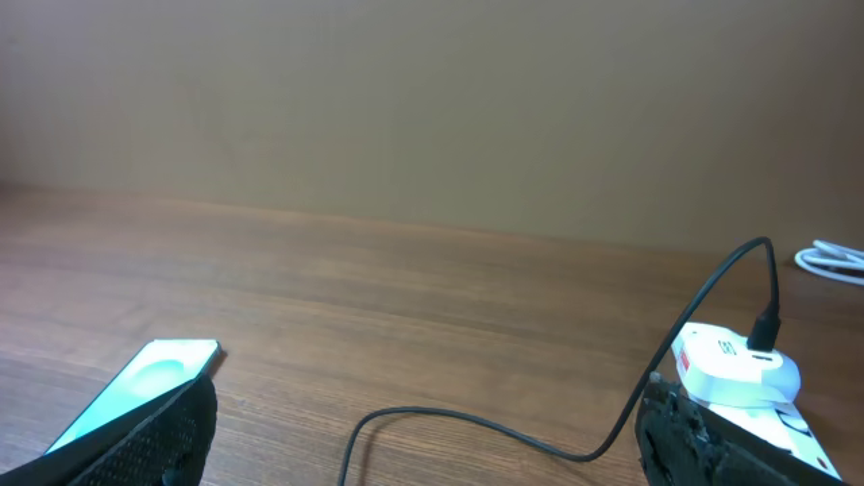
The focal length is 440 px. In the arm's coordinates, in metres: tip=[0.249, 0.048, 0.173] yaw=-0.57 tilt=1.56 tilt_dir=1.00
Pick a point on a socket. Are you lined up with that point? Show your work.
Socket: pixel (736, 371)
Where the gripper would land if it went straight down: below the picture
Gap right in the picture ≈ 0.211 m
Gap up in the picture ≈ 0.162 m
Picture right, in the arm's axes = (cos(yaw), sin(yaw)) = (cos(-0.57), sin(-0.57)) = (0.842, -0.540)
Picture up, in the arm's axes = (-sin(yaw), cos(yaw)) = (0.540, 0.842)
Move = gap right × picture right + gap up × picture up = 0.211 × (0.842, -0.540) + 0.162 × (0.540, 0.842) = (0.265, 0.022) m
Goal = tip + move = (0.249, 0.048) + (0.265, 0.022) = (0.514, 0.070) m
Distance to move = √(0.265² + 0.022²) = 0.266 m
Lined up (within 0.02 m)? 0.266 ≥ 0.02, so no
